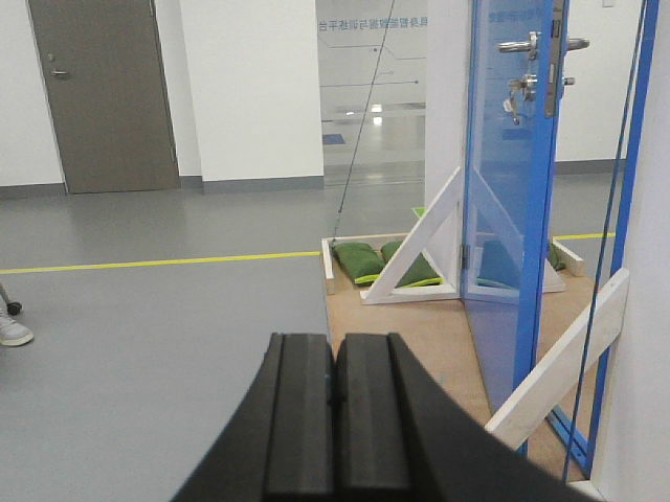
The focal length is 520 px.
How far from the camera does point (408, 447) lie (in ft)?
0.27

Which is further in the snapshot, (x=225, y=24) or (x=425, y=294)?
(x=225, y=24)

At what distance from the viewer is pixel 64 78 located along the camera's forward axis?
13.491 feet

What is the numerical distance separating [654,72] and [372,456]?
3.530 feet

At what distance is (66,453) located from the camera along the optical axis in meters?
1.47

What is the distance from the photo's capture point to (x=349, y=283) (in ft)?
7.94

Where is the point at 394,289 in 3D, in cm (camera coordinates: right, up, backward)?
(25.6, -23.2, -220.0)

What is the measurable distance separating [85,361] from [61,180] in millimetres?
2939

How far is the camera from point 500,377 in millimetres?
1358

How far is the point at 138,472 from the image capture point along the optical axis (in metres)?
1.39

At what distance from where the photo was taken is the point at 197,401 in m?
1.67

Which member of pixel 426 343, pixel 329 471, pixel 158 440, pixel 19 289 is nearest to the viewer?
pixel 329 471

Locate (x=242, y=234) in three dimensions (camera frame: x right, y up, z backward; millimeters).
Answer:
(-566, 0, -3206)

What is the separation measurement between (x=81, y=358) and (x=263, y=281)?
0.86 m

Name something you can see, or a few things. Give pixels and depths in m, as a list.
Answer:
- blue door [508, 209]: 1.177 m
- round lock [530, 87]: 0.913 m

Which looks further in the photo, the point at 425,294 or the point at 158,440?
the point at 425,294

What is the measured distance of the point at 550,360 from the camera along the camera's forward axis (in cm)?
107.2

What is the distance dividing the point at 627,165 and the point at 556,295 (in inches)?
57.07
